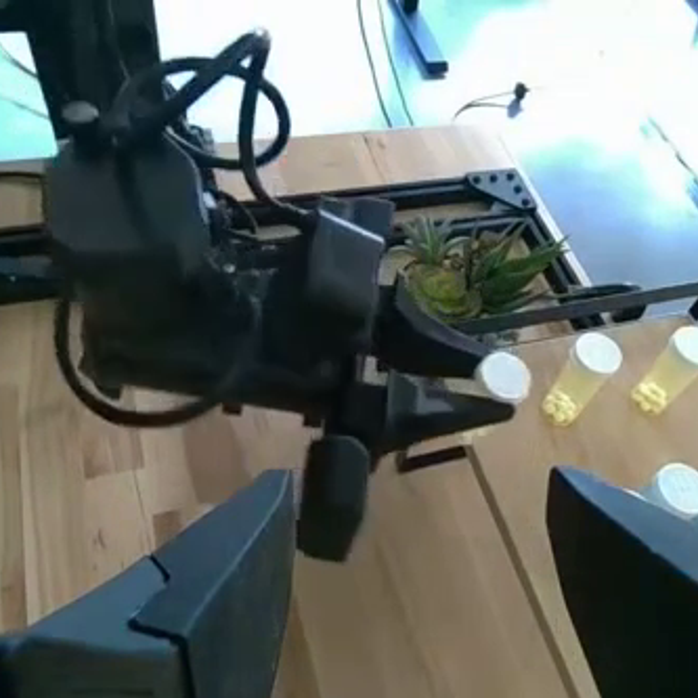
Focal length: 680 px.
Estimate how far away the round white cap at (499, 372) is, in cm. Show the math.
Actual span ≈ 3.1 cm
Opposite edges: (484, 357), (524, 397)
Apparent span = √((524 - 484)² + (397 - 357)²) = 57 px
Distance = focal length · actual span / apparent span = 680 · 3.1 / 57 = 37.0 cm
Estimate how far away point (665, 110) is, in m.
2.395
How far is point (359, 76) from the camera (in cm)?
223.8
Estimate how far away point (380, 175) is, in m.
0.720
